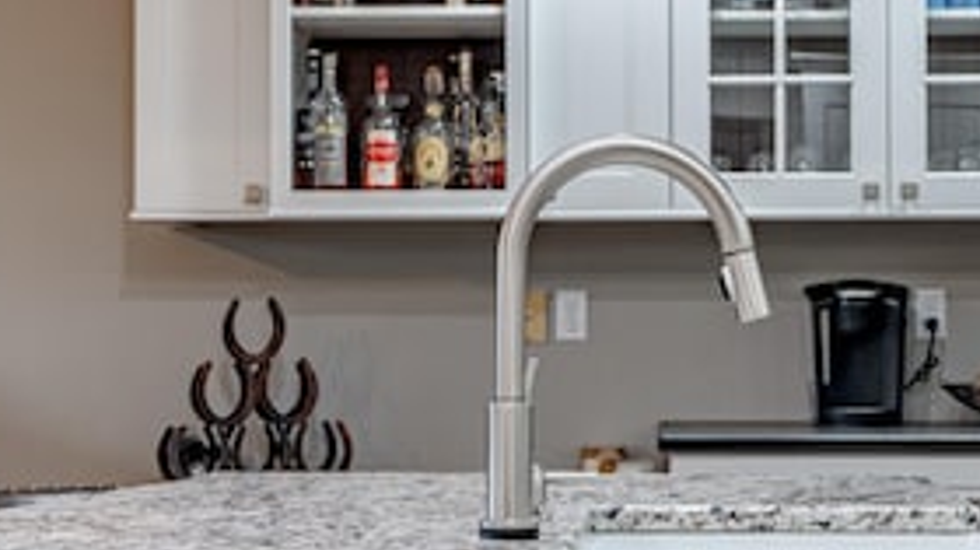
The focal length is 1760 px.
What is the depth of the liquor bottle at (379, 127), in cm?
389.6
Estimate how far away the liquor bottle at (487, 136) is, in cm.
392.9
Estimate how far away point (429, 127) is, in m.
3.912
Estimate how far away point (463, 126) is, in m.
3.969
